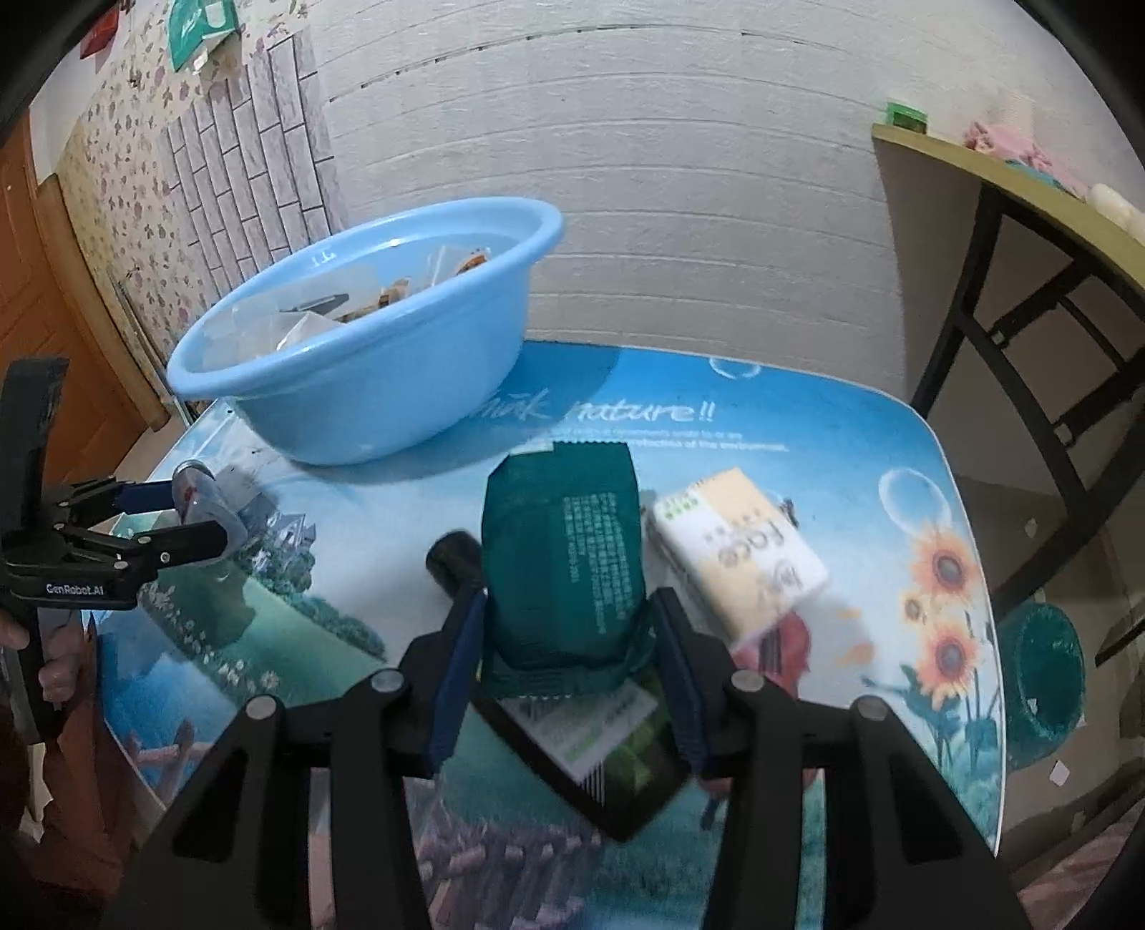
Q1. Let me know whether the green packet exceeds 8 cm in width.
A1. no

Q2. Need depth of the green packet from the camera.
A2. ~11.5 cm

